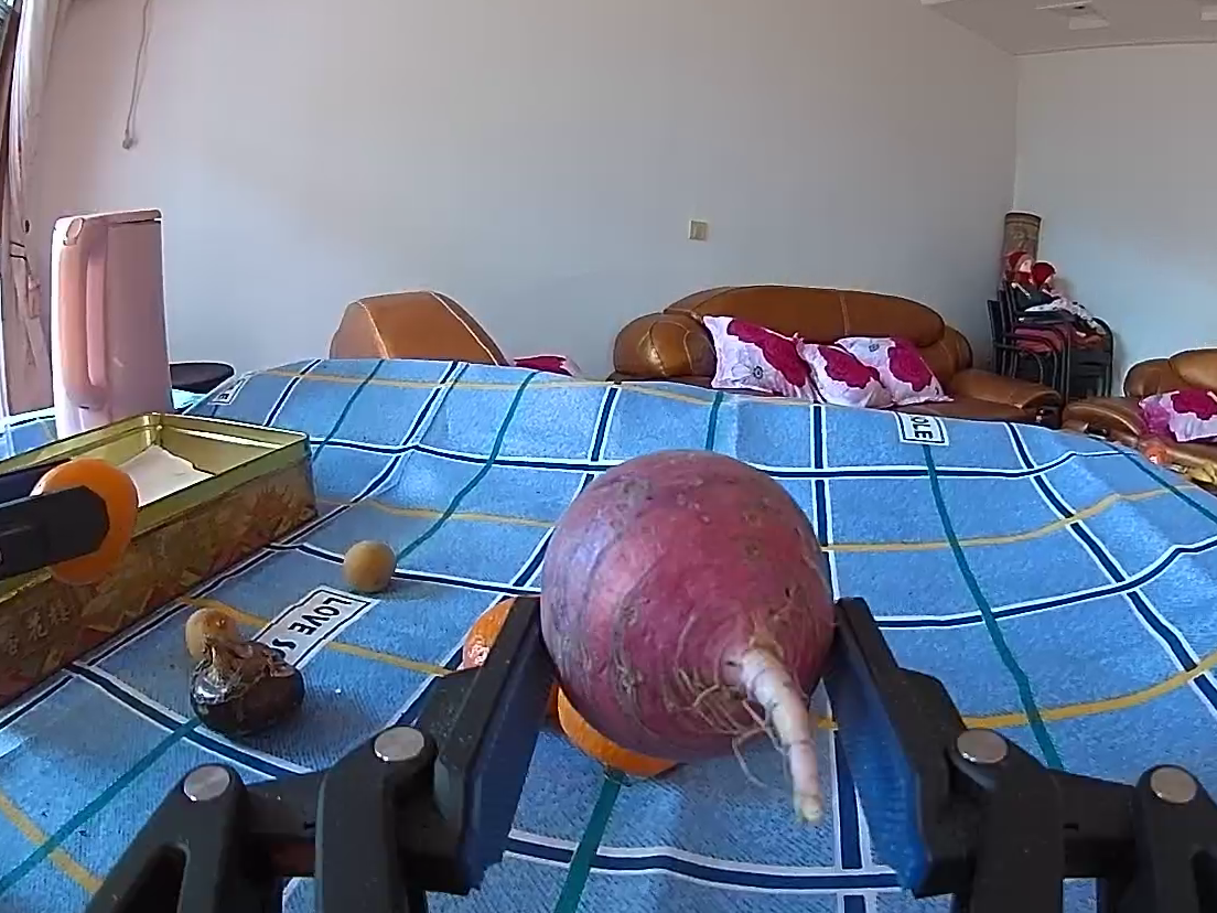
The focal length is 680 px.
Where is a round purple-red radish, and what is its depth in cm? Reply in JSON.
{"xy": [686, 587], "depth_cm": 9.2}
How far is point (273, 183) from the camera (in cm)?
210.5
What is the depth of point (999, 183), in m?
4.047
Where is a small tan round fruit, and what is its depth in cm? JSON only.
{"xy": [367, 562], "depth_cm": 30.2}
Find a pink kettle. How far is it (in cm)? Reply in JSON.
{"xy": [110, 343], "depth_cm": 44.2}
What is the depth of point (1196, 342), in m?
3.099
